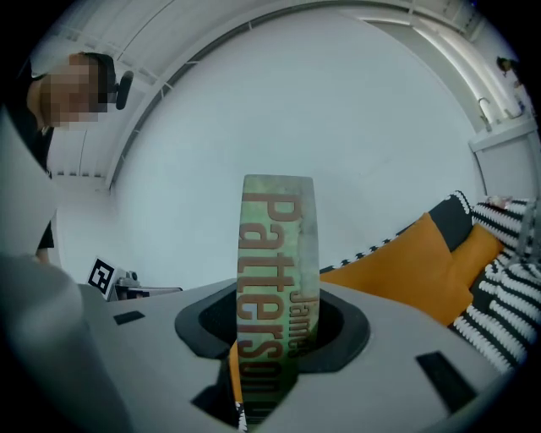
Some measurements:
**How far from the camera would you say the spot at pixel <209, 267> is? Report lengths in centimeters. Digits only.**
70.1

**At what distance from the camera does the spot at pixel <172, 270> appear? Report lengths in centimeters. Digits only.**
79.8

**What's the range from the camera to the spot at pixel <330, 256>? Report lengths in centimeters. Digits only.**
51.1

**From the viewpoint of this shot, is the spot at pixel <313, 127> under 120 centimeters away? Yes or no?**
Yes

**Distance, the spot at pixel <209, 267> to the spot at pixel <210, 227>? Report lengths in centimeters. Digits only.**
24.9

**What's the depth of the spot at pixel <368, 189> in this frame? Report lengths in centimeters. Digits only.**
45.5

